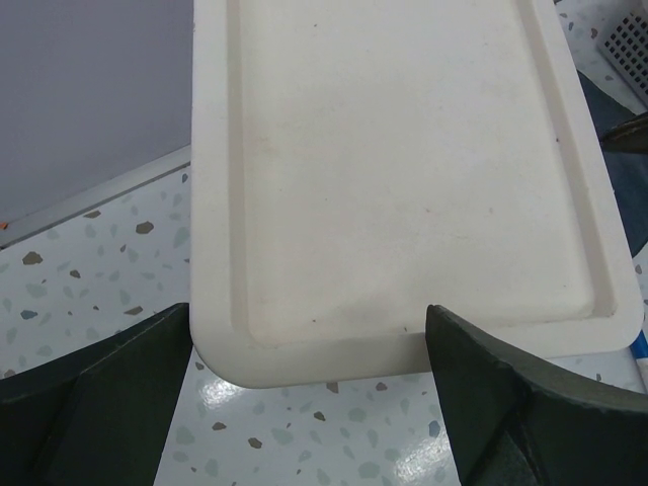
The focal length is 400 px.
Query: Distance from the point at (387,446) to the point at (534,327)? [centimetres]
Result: Around 27 cm
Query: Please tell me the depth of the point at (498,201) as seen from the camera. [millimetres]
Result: Around 194 mm
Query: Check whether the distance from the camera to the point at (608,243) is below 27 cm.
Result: Yep
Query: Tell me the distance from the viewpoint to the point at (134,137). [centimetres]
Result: Around 42 cm
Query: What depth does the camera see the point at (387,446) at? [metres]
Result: Around 0.38 m
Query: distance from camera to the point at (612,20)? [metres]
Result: Around 0.51 m
